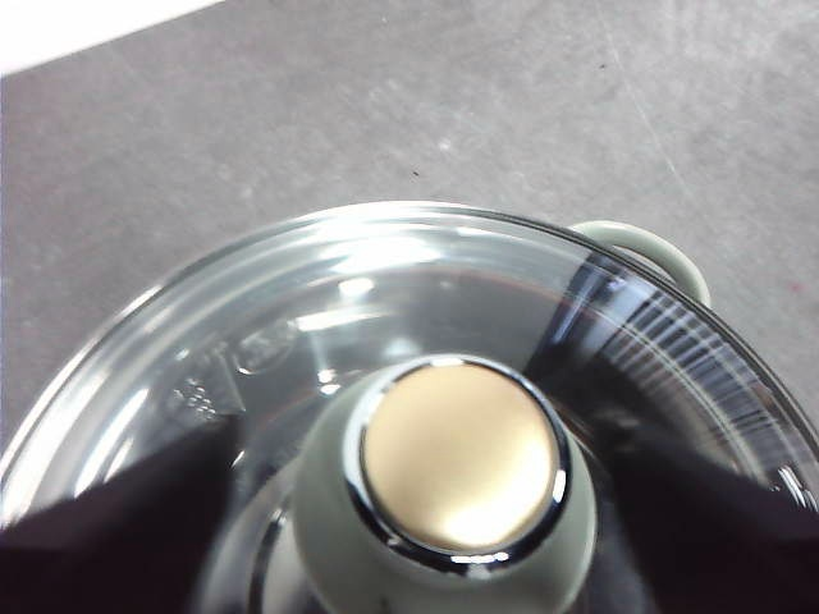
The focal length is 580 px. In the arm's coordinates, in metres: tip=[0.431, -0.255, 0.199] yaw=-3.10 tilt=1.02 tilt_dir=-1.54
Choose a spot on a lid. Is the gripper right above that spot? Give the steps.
Lid: at (337, 294)
Going straight down, the gripper lands at: (418, 424)
Gap right in the image ≈ -0.031 m
Gap up in the image ≈ 0.081 m
Image right, in the arm's axes = (cos(yaw), sin(yaw)) = (cos(-3.10), sin(-3.10)) = (-0.999, -0.042)
Image up, in the arm's axes = (-sin(yaw), cos(yaw)) = (0.042, -0.999)
Move = gap right × image right + gap up × image up = -0.031 × (-0.999, -0.042) + 0.081 × (0.042, -0.999) = (0.034, -0.080) m
New position = tip + move = (0.431, -0.255) + (0.034, -0.080) = (0.465, -0.335) m
Distance to move = √(0.034² + (-0.080)²) = 0.087 m
Lined up (within 0.02 m)? 0.087 ≥ 0.02, so no
